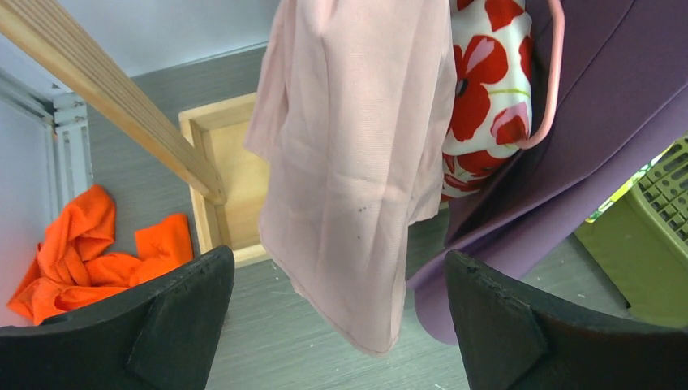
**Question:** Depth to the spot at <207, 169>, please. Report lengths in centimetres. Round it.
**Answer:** 47 centimetres

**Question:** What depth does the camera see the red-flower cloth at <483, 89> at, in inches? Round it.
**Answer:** 8 inches

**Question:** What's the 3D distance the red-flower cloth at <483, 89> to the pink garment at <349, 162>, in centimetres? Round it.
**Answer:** 11 centimetres

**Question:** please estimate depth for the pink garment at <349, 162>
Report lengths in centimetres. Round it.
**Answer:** 13 centimetres

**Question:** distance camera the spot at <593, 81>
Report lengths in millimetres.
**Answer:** 168 millimetres

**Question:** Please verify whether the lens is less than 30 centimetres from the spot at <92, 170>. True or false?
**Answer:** false

